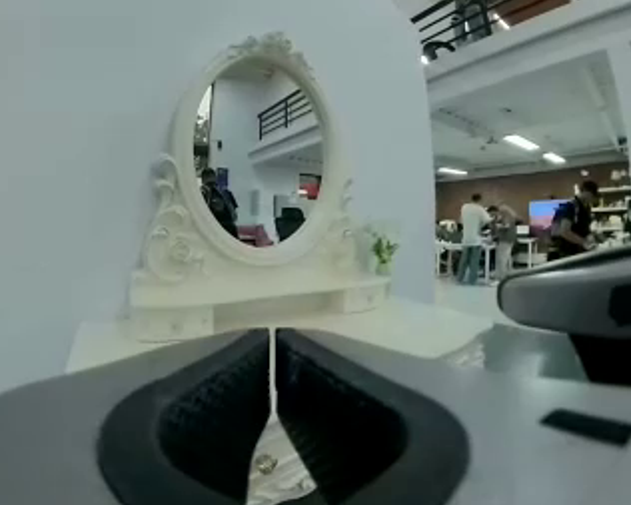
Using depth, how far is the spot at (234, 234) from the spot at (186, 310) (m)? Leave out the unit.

0.274

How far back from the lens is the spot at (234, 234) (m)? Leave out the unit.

0.820

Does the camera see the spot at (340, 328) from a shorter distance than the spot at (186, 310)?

no

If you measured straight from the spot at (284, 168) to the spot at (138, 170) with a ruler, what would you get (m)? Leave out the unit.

0.446

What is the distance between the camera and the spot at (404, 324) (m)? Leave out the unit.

0.841

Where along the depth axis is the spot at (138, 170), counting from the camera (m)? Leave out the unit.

0.651

